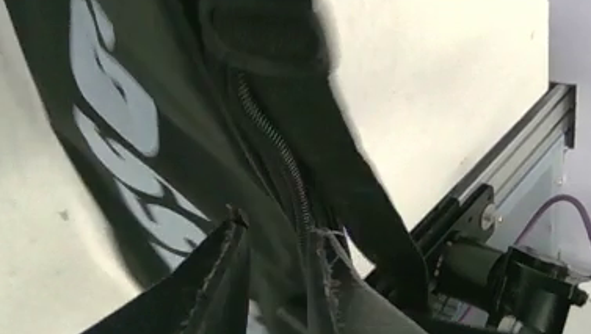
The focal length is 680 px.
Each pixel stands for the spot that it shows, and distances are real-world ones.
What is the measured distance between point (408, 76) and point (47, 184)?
320mm

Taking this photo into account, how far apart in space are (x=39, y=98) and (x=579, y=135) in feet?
2.35

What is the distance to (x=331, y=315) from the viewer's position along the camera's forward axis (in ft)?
0.30

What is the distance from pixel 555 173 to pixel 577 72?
0.14m

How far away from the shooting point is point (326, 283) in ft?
0.35

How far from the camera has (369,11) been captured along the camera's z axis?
19.71 inches

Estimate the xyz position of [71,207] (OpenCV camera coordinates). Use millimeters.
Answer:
(-117, 21, 356)

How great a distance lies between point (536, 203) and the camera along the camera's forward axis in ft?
2.79

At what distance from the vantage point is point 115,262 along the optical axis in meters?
0.39

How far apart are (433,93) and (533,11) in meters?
0.20

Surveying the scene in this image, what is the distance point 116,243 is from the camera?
38.4 centimetres

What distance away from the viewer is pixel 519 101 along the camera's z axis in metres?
0.74

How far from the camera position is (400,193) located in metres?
0.60

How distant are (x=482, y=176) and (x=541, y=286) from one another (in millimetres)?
135

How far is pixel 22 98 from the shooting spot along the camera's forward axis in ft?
1.05

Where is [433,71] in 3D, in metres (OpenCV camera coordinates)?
(0.120, -0.083, 0.590)

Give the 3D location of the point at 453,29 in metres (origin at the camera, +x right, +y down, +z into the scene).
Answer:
(0.140, -0.122, 0.597)
